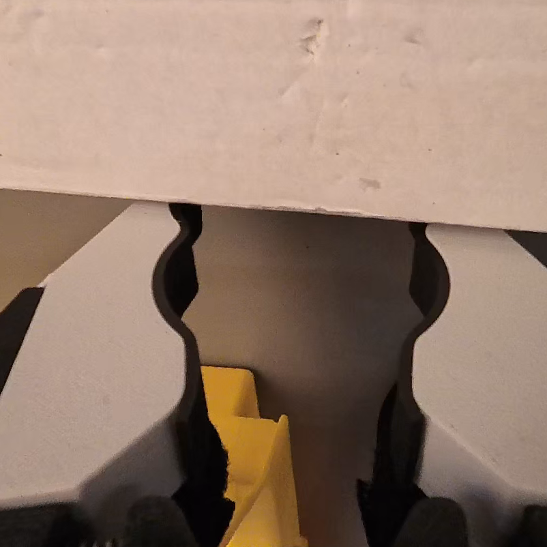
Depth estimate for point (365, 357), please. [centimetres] 19.1
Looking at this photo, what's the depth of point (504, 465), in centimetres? 6.6
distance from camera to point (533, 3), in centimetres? 7.4
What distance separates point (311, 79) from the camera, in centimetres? 8.9
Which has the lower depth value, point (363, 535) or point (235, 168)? point (235, 168)
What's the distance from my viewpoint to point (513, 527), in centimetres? 6.5
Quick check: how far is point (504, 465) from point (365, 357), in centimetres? 12.5
